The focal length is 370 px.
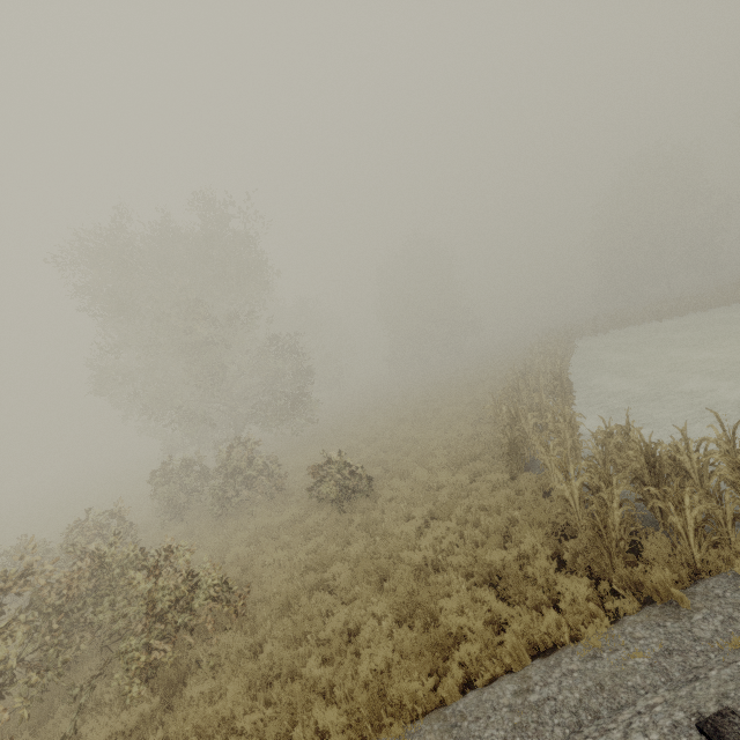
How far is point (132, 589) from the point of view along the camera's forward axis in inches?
296

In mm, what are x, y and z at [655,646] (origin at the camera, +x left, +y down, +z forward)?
(-3611, 3508, 4688)

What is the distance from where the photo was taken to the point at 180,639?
7.45 meters

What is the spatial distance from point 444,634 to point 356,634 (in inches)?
82.7

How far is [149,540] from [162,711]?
9212 millimetres

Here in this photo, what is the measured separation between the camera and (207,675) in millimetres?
6969

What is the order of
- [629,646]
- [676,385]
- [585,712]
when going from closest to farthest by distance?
[585,712]
[629,646]
[676,385]

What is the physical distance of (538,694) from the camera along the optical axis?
4.56m

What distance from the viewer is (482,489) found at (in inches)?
404

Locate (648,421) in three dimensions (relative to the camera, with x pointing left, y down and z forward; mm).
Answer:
(-9899, 1832, 13172)

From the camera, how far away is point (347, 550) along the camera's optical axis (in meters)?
9.77

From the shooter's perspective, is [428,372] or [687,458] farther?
[428,372]

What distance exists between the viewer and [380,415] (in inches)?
1051

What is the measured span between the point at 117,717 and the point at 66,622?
215 cm

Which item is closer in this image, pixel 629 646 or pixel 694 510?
pixel 629 646

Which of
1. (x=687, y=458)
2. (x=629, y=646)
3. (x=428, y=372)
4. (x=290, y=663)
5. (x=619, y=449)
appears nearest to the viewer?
(x=629, y=646)

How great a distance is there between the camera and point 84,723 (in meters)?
6.31

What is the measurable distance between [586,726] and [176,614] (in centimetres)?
703

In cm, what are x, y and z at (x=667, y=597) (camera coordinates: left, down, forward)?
(-429, 327, 533)

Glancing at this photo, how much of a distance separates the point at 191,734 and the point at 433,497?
753 centimetres

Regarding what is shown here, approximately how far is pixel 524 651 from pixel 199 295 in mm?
25326

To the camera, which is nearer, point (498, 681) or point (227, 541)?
point (498, 681)
